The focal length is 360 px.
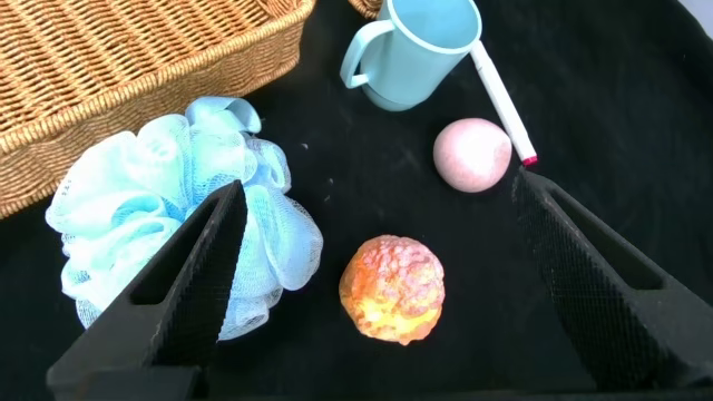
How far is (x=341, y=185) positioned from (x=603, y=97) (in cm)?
37.1

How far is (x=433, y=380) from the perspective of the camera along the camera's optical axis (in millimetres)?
270

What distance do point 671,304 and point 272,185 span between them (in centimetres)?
17.5

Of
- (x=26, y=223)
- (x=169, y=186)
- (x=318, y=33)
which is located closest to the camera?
(x=169, y=186)

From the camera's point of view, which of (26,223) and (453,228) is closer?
(26,223)

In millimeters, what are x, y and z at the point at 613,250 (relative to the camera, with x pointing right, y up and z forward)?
(63, -12, 85)

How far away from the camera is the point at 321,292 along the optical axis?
270mm

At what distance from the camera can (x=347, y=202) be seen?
0.30 m

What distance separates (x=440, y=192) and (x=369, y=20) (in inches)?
7.71

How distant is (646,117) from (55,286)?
2.067 feet

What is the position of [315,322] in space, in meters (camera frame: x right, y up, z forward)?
(-0.025, -0.090, 0.263)

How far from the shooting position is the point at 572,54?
45.7 centimetres

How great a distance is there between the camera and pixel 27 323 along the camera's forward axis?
8.44 inches

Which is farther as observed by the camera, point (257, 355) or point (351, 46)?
point (351, 46)

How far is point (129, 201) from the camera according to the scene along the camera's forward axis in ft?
0.51

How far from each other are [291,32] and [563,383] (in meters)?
0.36

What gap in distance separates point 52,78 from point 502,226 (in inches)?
15.06

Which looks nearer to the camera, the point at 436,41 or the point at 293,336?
the point at 293,336

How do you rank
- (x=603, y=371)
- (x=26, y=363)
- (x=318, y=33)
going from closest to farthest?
1. (x=603, y=371)
2. (x=26, y=363)
3. (x=318, y=33)

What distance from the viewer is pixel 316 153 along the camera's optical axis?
0.31 m

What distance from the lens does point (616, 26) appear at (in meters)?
0.50

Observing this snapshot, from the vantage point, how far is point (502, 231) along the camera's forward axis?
1.088ft

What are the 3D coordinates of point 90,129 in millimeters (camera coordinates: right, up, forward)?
(-157, 42, 216)
